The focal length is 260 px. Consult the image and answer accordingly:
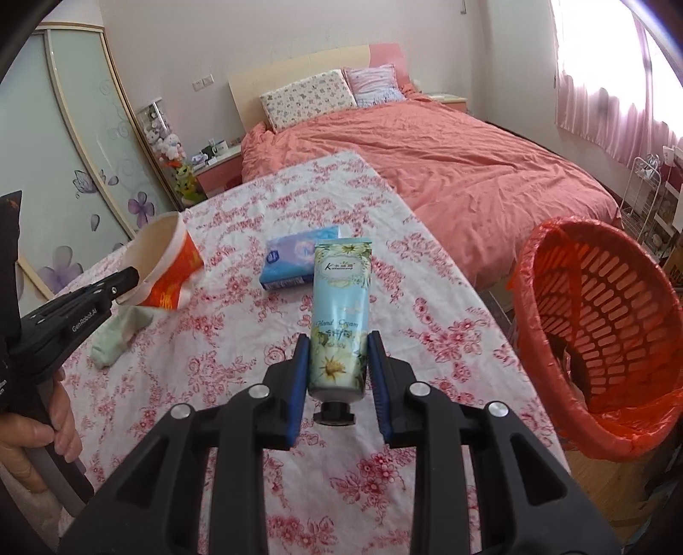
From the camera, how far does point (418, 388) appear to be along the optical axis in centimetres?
7.8

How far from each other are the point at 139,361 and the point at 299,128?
1758mm

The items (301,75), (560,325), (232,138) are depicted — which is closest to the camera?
(560,325)

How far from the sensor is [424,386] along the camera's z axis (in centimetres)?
7.8

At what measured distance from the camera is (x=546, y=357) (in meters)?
0.140

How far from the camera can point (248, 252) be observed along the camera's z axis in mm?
281

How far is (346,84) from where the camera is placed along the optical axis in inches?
64.37

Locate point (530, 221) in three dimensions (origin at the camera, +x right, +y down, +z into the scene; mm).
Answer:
(513, -156, 562)

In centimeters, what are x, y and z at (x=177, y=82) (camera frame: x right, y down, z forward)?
(-132.8, -160.7, 136.2)

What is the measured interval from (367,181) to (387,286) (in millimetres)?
187

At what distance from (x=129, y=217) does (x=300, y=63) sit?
67.79 inches

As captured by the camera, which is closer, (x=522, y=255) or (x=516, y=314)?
(x=516, y=314)

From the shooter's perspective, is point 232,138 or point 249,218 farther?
point 232,138

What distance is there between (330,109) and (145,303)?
6.479 feet

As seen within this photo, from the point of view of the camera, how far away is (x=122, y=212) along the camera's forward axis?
1.242 meters

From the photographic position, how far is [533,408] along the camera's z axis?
0.117 m

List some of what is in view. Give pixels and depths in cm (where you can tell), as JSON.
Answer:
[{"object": "hand-cream tube", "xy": [339, 316], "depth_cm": 12.2}, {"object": "orange basket", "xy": [598, 325]}]

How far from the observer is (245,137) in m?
1.666
